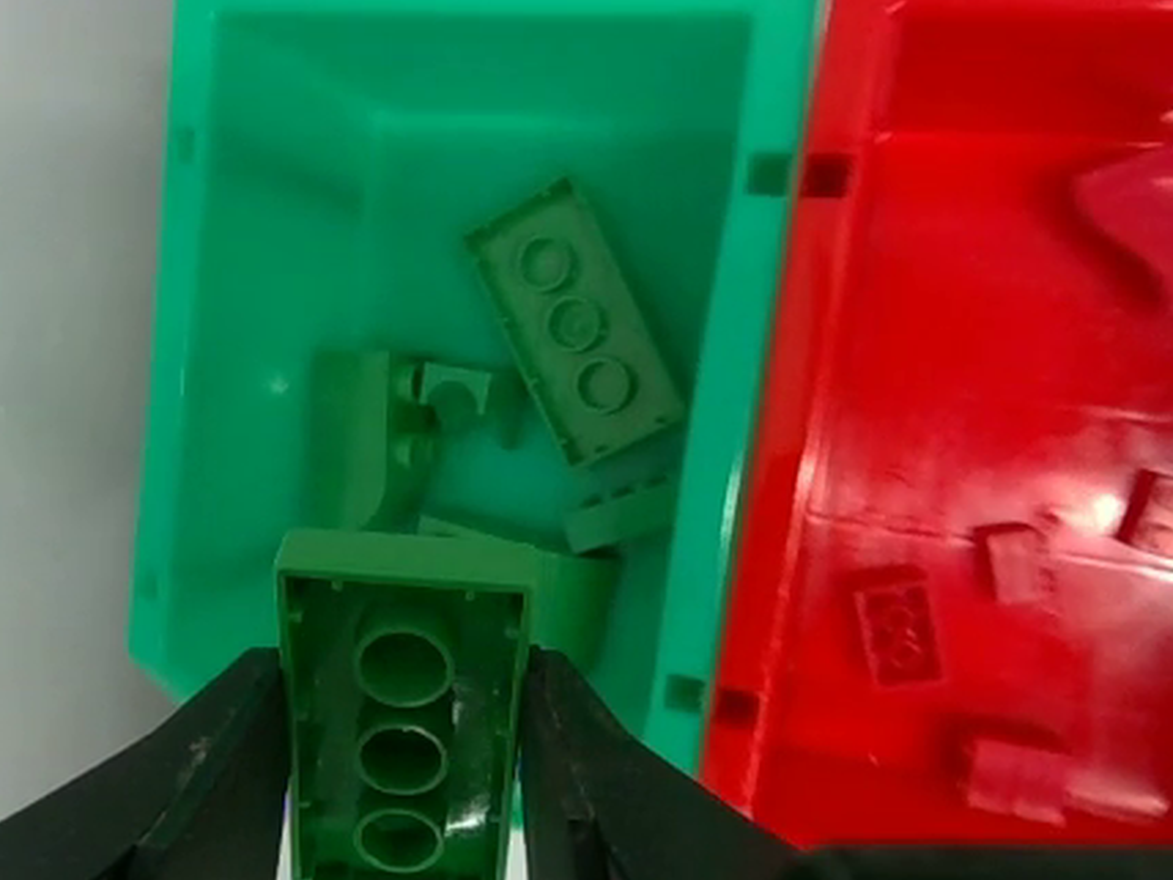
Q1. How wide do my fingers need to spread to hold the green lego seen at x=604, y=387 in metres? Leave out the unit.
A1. 0.030

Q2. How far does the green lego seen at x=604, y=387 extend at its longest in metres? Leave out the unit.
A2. 0.061

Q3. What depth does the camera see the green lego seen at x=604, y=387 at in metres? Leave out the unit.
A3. 0.244

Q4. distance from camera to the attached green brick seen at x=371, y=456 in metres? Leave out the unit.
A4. 0.246

